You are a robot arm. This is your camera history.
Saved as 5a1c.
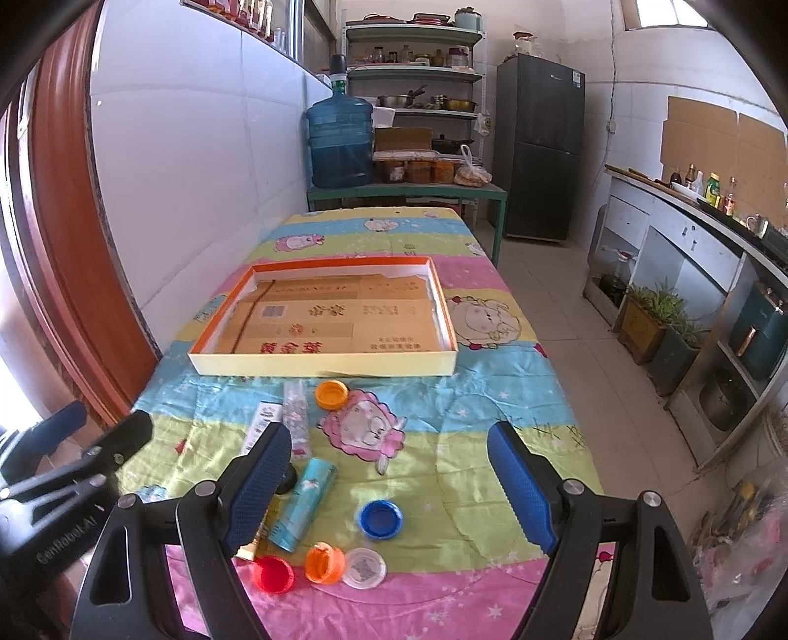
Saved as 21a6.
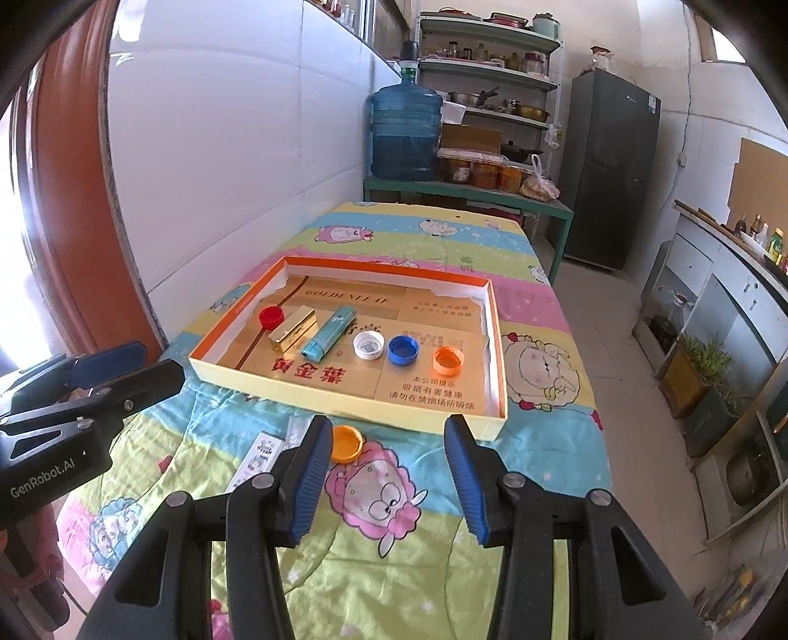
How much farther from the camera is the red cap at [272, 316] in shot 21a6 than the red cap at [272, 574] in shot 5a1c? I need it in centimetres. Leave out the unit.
18
